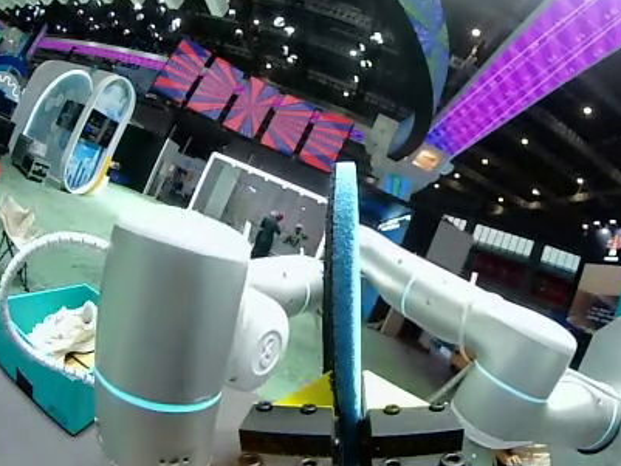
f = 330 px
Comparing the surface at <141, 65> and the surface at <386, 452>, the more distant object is the surface at <141, 65>.
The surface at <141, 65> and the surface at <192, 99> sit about 2.04 m from each other.
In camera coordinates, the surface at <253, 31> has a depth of 6.04 m.
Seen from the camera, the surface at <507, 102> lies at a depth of 4.30 m.
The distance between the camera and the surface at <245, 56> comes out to 6.86 m.
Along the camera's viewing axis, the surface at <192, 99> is 6.96 m out.
